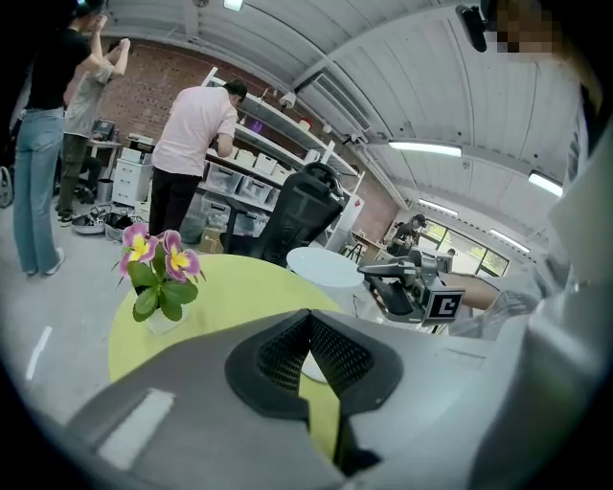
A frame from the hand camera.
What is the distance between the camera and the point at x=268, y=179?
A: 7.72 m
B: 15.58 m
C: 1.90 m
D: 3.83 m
C
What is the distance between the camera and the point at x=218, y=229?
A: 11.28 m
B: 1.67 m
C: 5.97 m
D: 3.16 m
B
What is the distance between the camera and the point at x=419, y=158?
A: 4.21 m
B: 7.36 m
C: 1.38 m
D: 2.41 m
D
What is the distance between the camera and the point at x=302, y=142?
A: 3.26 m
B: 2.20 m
B
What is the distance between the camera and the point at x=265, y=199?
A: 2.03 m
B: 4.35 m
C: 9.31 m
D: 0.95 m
A
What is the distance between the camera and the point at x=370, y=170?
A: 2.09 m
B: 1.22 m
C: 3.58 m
C
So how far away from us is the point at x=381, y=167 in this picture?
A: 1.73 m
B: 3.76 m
B
